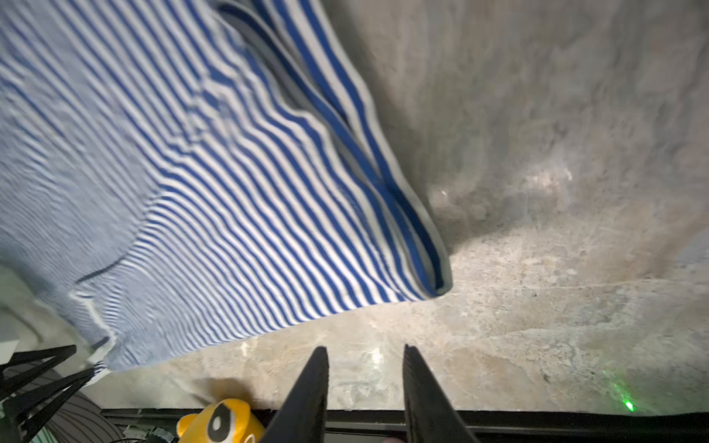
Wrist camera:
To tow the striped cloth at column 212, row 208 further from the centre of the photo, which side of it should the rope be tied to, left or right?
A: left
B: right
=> A
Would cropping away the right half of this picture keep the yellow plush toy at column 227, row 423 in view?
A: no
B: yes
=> B
